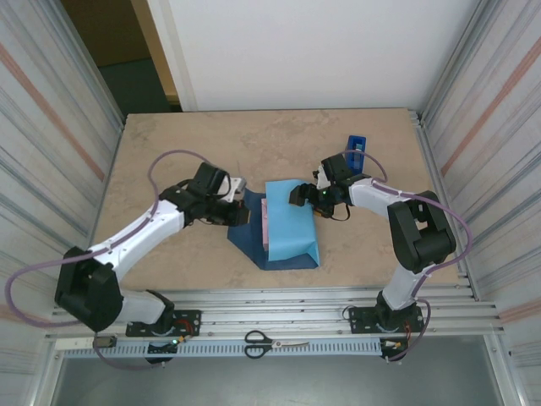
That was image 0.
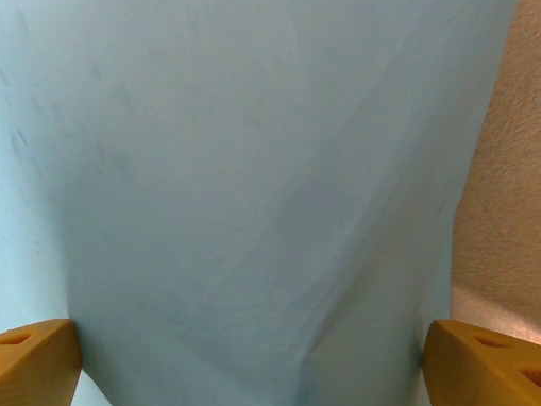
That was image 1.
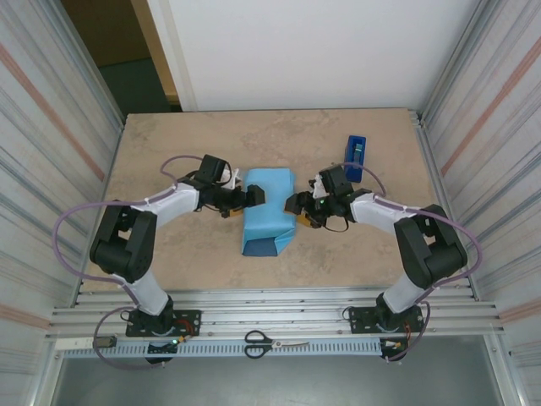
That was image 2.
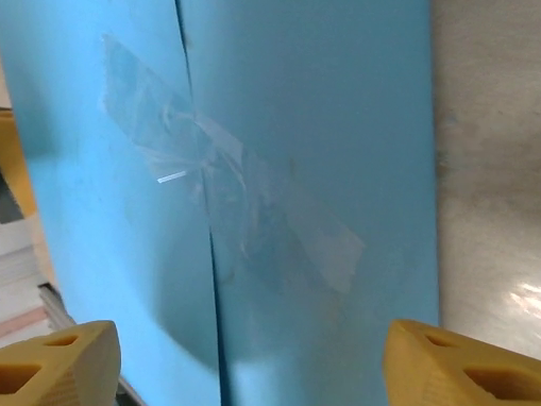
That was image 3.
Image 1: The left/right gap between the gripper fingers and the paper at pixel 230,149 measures 0.5 cm left.
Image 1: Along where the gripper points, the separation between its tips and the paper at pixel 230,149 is 1.1 cm.
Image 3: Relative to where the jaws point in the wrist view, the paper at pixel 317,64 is 5.8 cm up.
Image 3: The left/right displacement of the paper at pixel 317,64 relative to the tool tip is 1.2 cm right.
